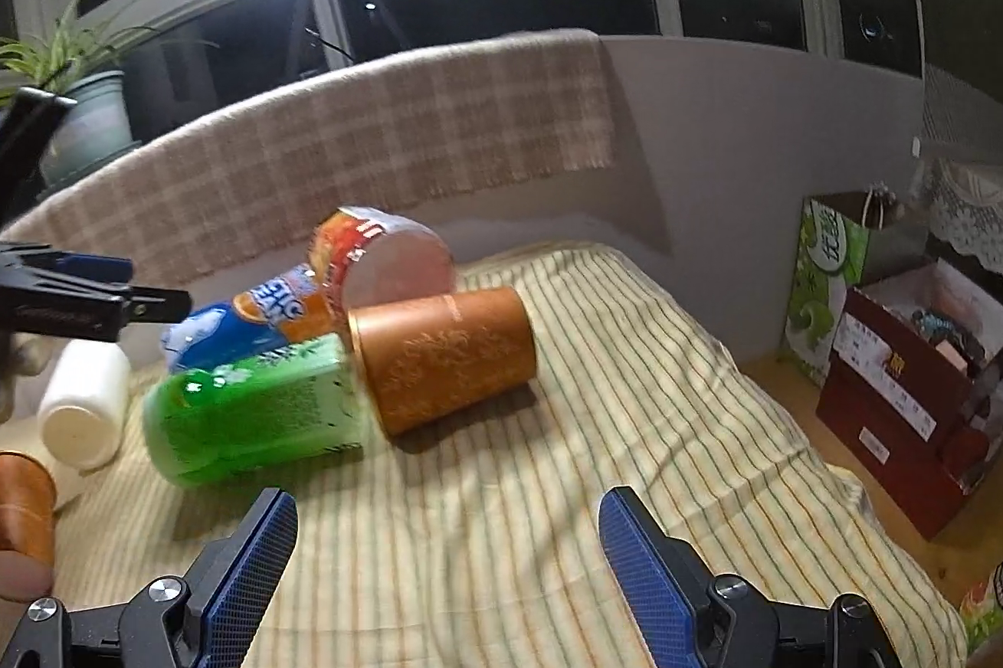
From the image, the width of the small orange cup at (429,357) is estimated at 5.6 cm.
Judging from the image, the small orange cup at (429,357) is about 8.4 cm long.
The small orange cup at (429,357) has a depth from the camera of 21.6 cm.
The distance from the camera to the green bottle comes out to 22.1 cm.
